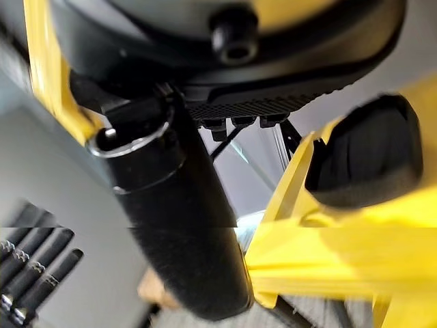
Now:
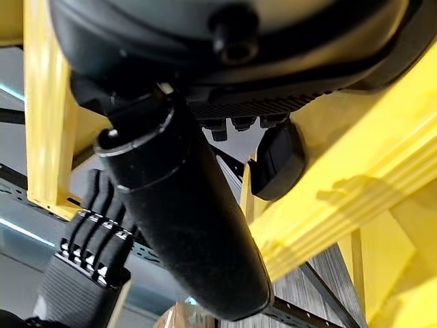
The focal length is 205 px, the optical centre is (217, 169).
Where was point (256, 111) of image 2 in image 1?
on the gripper
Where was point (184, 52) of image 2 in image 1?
on the gripper
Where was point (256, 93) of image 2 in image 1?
on the gripper
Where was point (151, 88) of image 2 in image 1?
on the gripper
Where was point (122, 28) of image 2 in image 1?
on the gripper
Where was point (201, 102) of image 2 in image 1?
on the gripper
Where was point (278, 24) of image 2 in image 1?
on the gripper
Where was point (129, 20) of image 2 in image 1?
on the gripper
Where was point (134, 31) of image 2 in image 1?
on the gripper
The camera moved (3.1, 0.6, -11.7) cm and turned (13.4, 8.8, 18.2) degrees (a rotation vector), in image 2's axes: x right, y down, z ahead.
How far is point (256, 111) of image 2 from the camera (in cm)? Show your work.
In image 1: it moves with the camera, so can't triangulate
Estimated depth ≈ 7.8 cm
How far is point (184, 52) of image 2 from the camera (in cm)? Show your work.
In image 1: it moves with the camera, so can't triangulate
Estimated depth ≈ 4.8 cm
